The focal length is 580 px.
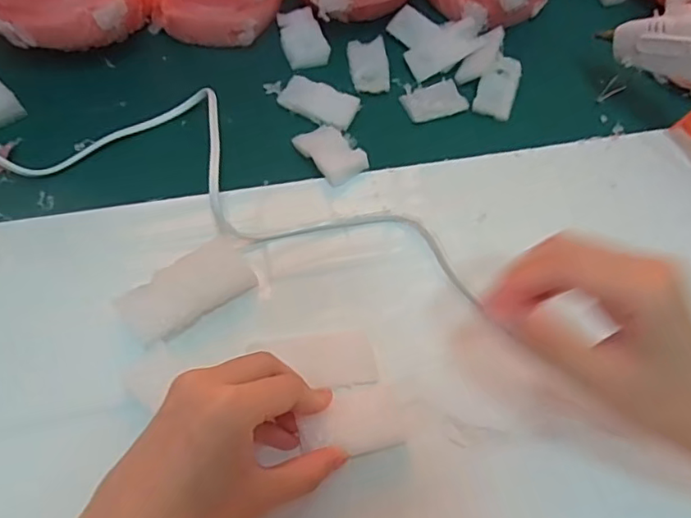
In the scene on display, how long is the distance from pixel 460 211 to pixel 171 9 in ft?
0.843

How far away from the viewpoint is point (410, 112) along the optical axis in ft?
1.376

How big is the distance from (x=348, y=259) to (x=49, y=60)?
0.872 ft

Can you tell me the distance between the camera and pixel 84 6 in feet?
1.246

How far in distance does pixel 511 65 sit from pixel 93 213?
0.315 metres

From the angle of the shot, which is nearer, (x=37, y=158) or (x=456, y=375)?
(x=456, y=375)

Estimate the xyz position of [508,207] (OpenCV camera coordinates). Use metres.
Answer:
(0.105, -0.033, 0.375)

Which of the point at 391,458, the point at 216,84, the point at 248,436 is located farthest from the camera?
the point at 216,84

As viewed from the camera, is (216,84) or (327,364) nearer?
(327,364)

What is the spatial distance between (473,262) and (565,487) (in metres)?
0.129

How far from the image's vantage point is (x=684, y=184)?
0.391 metres

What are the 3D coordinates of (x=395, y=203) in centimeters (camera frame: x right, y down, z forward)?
(3.2, -3.5, 36.4)

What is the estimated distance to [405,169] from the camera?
1.259 ft

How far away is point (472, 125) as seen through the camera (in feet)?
1.380

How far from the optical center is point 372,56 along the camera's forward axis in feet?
1.439

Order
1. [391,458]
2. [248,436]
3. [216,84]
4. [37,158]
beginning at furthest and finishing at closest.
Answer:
[216,84]
[37,158]
[391,458]
[248,436]

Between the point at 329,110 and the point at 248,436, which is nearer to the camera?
the point at 248,436

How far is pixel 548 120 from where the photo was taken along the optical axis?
1.390 ft

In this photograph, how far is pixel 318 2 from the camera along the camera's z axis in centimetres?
42.7

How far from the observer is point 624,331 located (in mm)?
235

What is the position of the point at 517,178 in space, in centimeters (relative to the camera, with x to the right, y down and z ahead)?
(11.5, -5.4, 38.9)

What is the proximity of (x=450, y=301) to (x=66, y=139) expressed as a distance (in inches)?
10.77

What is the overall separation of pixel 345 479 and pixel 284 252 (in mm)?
133
